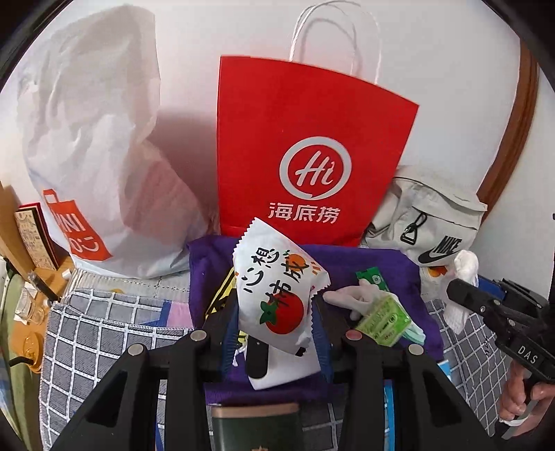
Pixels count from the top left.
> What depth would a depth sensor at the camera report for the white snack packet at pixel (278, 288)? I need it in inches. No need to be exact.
4 inches
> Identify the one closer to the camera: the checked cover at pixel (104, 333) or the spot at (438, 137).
the checked cover at pixel (104, 333)
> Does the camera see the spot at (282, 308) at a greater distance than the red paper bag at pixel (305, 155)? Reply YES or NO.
NO
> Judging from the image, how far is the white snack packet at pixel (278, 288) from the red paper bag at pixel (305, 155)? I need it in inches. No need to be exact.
6 inches
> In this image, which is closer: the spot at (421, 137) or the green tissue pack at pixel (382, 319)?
the green tissue pack at pixel (382, 319)
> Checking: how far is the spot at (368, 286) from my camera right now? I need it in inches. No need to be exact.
11 inches
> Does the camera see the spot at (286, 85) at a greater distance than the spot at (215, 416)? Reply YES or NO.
YES
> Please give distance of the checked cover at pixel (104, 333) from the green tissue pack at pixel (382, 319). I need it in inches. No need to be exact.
14 inches
